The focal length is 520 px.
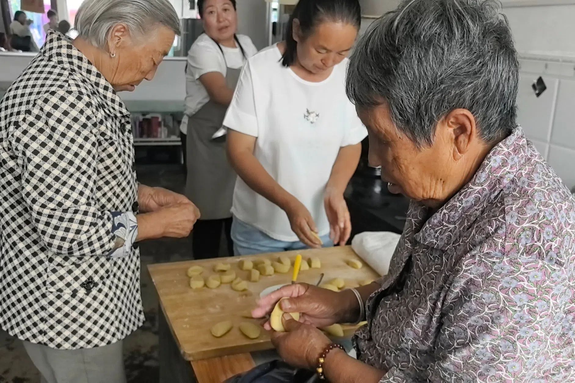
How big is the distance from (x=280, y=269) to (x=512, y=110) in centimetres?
79

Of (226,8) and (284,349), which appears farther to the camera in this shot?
(226,8)

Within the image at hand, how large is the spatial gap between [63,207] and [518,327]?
84 centimetres

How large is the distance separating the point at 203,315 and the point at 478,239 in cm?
67

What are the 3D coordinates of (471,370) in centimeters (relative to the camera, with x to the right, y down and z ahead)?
(23, 22, 65)

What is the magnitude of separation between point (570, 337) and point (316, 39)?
3.33 feet

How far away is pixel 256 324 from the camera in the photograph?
1.13m

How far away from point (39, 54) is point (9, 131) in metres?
0.21

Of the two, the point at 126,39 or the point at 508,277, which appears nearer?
the point at 508,277

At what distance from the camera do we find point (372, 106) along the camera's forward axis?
0.73 m

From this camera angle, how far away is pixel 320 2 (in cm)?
141

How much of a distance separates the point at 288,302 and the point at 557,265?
0.54 metres

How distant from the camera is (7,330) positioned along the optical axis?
123 centimetres

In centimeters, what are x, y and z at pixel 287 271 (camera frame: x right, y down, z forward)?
(0, 21, 138)

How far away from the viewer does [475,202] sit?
0.72 metres

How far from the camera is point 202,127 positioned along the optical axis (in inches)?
99.3

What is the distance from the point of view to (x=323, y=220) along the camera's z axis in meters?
1.73

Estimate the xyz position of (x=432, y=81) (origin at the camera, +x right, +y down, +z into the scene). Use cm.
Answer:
(19, -14, 67)

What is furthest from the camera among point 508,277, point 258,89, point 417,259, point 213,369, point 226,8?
point 226,8

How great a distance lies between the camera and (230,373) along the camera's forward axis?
1.01 m

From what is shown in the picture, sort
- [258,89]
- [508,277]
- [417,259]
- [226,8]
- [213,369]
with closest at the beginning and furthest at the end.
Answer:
[508,277] → [417,259] → [213,369] → [258,89] → [226,8]

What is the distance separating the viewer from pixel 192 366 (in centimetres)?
103
